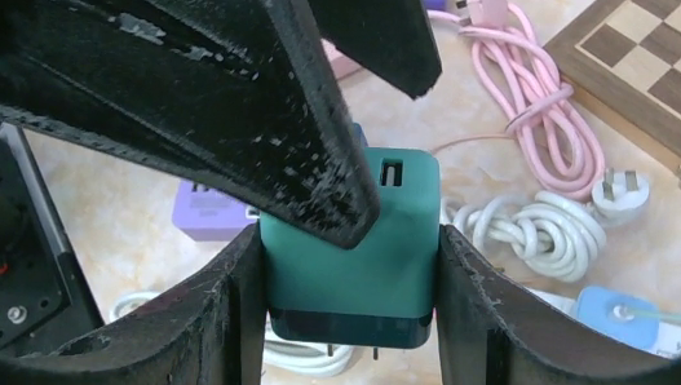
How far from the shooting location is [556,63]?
42.2cm

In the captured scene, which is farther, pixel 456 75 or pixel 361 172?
pixel 456 75

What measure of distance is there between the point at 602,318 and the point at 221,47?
0.918ft

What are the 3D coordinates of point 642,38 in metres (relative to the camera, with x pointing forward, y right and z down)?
(0.413, 0.234, -0.119)

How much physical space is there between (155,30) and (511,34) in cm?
38.1

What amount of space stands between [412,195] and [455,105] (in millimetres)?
354

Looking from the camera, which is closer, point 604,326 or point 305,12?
point 305,12

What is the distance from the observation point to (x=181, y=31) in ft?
0.283

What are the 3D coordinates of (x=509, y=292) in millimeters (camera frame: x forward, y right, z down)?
(98, 30, 18)

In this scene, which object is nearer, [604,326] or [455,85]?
[604,326]

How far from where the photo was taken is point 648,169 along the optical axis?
397 mm

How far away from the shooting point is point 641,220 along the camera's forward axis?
38.5 cm

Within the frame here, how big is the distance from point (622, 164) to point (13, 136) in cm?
54.3

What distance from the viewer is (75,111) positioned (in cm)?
9.4

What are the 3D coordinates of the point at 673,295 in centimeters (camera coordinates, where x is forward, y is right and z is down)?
(36.1, 22.1, 6.8)

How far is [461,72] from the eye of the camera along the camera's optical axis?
18.33 inches

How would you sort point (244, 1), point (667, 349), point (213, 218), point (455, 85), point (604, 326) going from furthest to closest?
point (455, 85), point (213, 218), point (667, 349), point (604, 326), point (244, 1)

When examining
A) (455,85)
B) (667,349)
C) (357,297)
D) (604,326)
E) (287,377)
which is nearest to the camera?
(357,297)

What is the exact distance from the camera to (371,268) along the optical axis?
0.122 meters

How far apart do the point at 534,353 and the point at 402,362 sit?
0.331 m

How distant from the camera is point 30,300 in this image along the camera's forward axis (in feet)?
1.511

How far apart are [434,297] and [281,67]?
0.218 ft

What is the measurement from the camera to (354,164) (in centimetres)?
9.6
